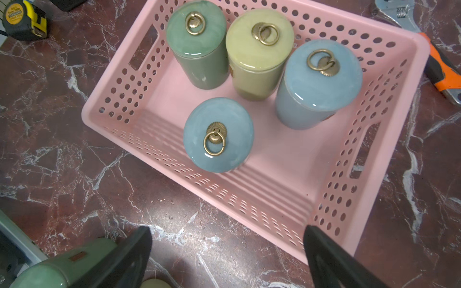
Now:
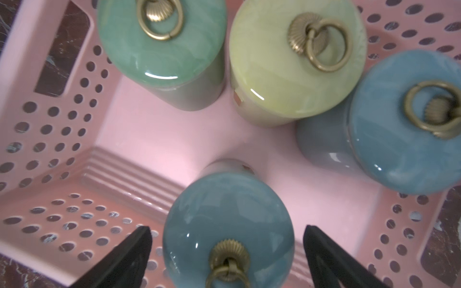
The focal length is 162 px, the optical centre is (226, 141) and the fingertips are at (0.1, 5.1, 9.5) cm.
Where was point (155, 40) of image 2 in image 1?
[191, 34]
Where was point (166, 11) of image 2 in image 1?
[198, 23]
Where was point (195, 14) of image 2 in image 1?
[210, 25]
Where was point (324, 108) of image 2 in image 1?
[272, 65]
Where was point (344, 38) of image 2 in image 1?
[276, 31]
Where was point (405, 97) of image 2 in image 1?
[307, 58]
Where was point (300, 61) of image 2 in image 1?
[257, 42]
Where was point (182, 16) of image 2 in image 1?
[204, 25]
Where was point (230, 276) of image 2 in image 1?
[216, 137]
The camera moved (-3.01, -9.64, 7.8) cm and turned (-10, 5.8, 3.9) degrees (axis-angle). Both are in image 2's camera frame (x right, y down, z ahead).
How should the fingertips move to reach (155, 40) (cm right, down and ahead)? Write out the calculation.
Same point in image 1: (191, 34)
Lens distortion: small, but non-square pixels can throw off triangulation
Depth by eye ≈ 9.0 cm
Right of the camera ≈ -3.9 cm
Down from the camera ≈ -5.3 cm
Offset = (right, down, depth) − fingertips = (-3.9, -5.3, 9.0) − (0.1, 5.1, 9.5) = (-4.0, -10.4, -0.5) cm
Would closing now pinch that exact spot? no
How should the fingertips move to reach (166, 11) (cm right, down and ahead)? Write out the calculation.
Same point in image 1: (198, 23)
Lens distortion: small, but non-square pixels can throw off triangulation
Depth by eye ≈ 8.7 cm
Right of the camera ≈ -3.2 cm
Down from the camera ≈ -6.5 cm
Offset = (right, down, depth) − fingertips = (-3.2, -6.5, 8.7) − (0.1, 5.1, 9.5) = (-3.3, -11.6, -0.8) cm
Would closing now pinch that exact spot? no
